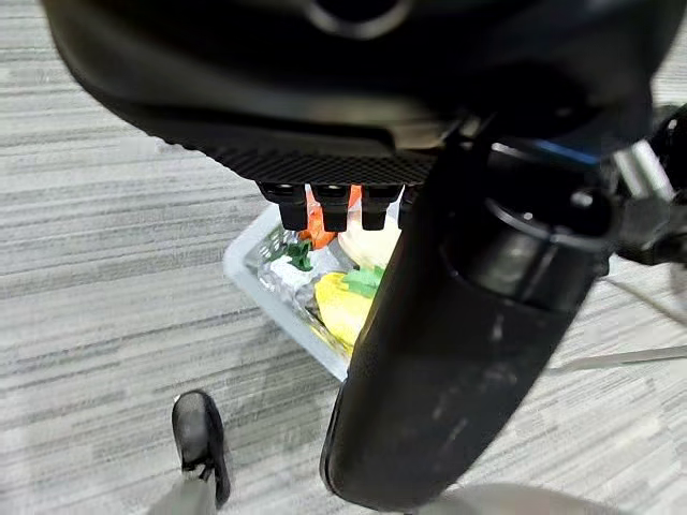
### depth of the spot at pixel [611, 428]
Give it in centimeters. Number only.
83.5

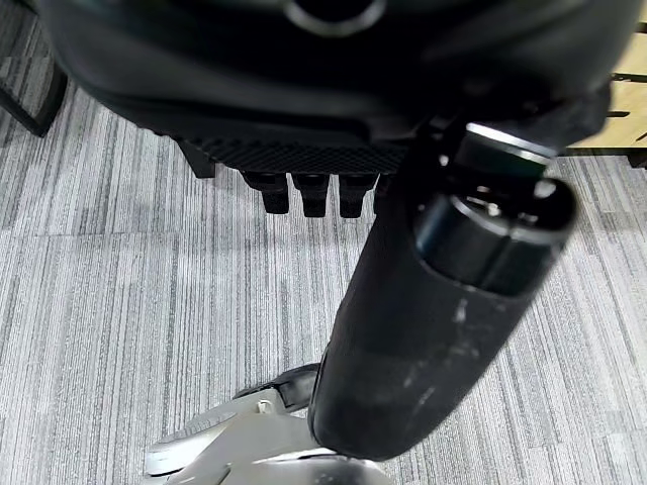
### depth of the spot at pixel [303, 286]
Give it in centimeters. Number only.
62.6

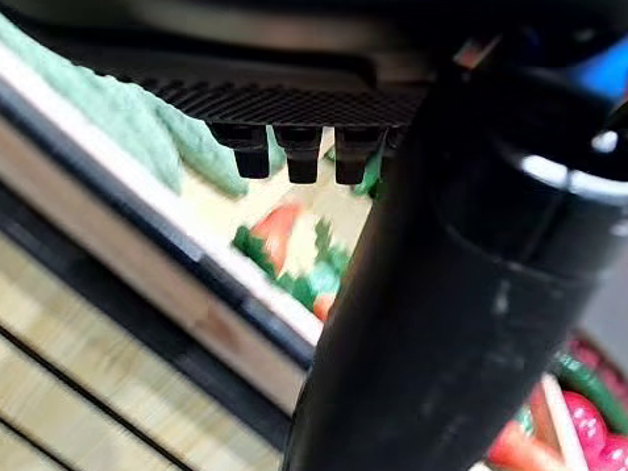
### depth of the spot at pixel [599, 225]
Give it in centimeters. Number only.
4.2

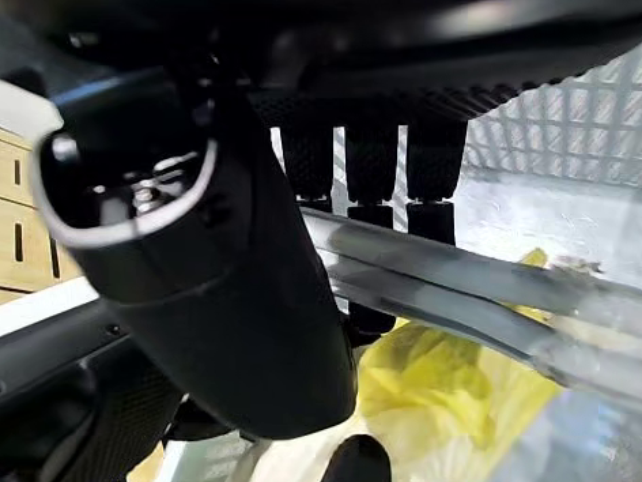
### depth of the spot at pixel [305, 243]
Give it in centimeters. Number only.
6.6

